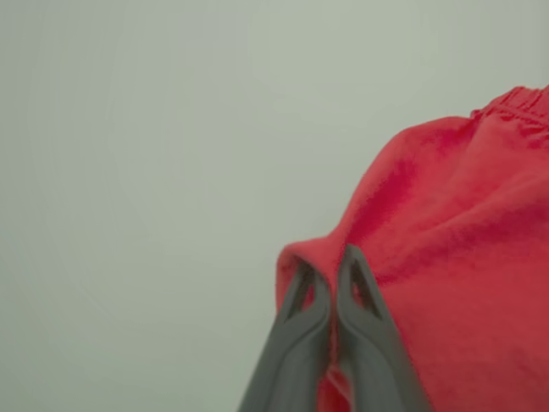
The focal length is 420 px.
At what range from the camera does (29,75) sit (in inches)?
23.72

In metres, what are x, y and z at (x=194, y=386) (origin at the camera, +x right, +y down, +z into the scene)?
(-0.138, 0.312, 0.724)

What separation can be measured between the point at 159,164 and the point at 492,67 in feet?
2.627

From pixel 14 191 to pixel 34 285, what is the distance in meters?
0.133

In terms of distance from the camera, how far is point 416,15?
32.65 inches

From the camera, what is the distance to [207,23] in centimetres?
67.7

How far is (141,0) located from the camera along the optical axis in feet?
2.092

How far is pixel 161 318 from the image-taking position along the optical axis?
69.3 centimetres

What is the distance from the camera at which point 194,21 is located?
669 millimetres

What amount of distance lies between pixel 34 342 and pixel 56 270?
10.7 cm

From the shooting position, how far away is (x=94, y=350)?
0.658 m

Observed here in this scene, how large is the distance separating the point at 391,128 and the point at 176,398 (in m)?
0.652

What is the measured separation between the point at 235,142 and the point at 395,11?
0.421 m

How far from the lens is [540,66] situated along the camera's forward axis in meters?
1.025

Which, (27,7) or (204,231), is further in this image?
(204,231)

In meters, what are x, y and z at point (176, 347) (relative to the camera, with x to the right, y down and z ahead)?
(-0.162, 0.236, 0.707)

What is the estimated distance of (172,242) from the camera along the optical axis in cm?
69.2

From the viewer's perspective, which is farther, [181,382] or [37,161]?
[181,382]

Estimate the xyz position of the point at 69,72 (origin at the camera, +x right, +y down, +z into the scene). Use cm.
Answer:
(-27.9, -18.4, 62.0)

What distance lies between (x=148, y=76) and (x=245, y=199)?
0.240 m

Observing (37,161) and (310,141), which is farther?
(310,141)
